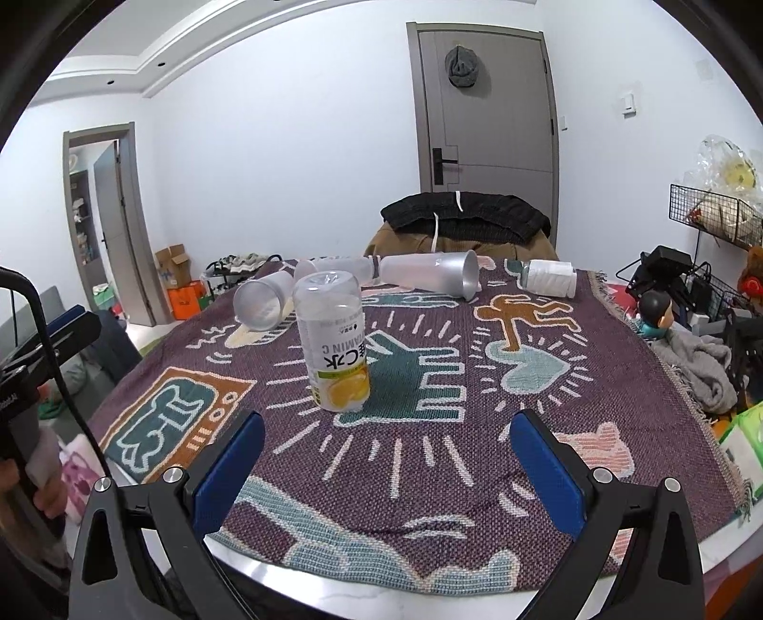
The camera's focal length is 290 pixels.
- in this photo, which way does the patterned cloth at <411, 491> have to slide to end up at the frosted cup at <261, 300>: right or left?
= left
- Considering only the image's vertical axis, to reach the patterned cloth at <411, 491>, which way does the bottle at <327, 298> need to move?
= down
- Is the frosted cup at <261, 300> located up or down from the patterned cloth at <411, 491>, as seen in the picture?
= up
